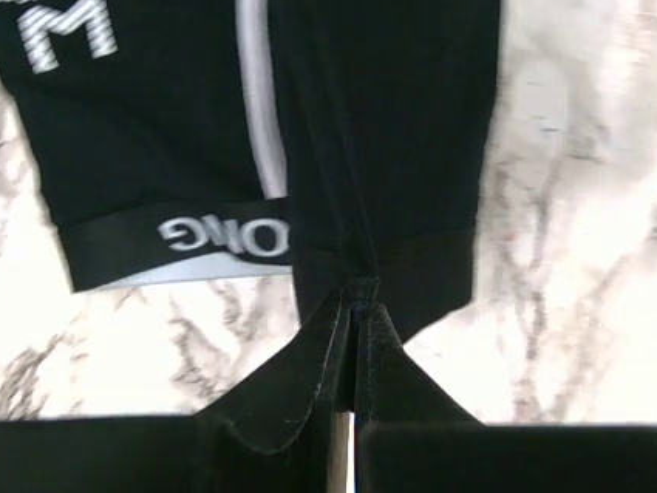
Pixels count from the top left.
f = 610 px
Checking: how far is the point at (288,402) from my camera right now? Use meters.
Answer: around 0.081 m
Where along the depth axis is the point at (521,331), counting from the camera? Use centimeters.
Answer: around 26.2 cm
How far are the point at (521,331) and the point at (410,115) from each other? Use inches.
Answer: around 4.2 in
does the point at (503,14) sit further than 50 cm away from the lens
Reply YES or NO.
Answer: NO
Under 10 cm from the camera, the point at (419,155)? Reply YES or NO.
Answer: NO
